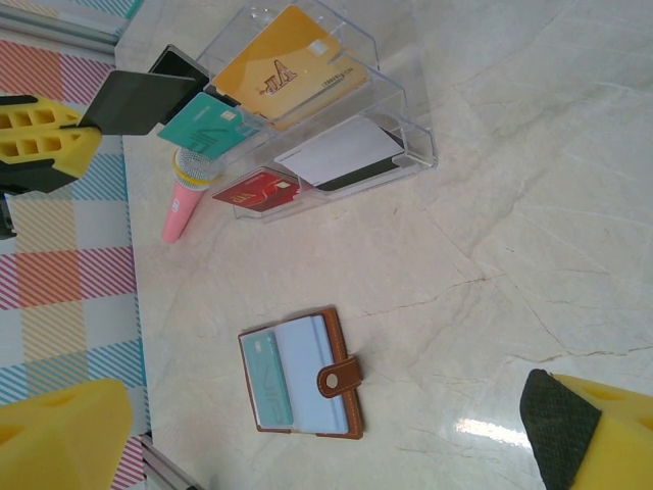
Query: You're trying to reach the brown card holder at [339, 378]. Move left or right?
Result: Right
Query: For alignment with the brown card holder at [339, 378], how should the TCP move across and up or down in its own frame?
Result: 1.0 centimetres to the right; 13.8 centimetres down
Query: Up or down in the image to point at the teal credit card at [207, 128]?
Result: Up
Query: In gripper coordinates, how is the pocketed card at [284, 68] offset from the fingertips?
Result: 2.4 centimetres to the left; 6.3 centimetres up; 18.4 centimetres forward
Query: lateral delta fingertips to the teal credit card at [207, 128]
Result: 9.3 centimetres to the left
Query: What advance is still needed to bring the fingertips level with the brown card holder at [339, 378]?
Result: About 14.7 centimetres
